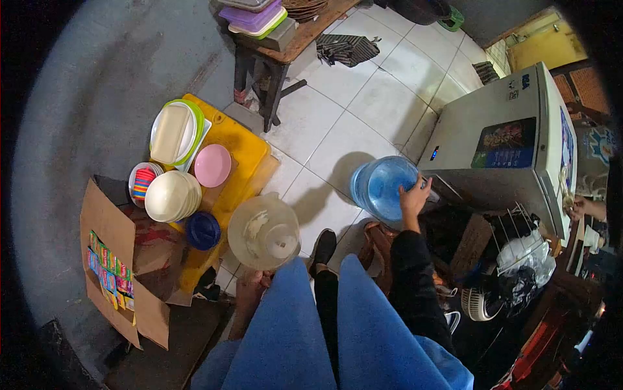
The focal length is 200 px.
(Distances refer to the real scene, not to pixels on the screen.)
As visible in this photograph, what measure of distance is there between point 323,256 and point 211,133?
0.85 m

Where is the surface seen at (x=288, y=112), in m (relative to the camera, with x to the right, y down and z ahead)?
(-0.160, -0.500, 1.042)

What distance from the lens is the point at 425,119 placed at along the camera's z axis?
3.506ft

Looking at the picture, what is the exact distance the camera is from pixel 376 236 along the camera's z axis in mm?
949

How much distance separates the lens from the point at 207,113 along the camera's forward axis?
57.6cm

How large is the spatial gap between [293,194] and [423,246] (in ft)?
2.58

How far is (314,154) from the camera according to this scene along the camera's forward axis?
3.504 ft

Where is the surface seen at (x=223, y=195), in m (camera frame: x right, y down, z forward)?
(-0.316, -0.018, 0.627)

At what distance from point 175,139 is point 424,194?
2.565 feet

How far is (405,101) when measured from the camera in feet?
3.42

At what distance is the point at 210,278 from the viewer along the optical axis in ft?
3.47

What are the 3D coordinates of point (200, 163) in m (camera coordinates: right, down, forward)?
(-0.382, -0.125, 0.565)

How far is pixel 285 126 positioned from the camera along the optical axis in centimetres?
104.8

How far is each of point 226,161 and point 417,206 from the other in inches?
23.20

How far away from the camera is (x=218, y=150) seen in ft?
1.90

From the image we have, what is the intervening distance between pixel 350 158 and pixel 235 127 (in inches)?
24.94

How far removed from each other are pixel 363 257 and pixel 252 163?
0.66 meters

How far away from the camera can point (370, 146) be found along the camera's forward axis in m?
1.07
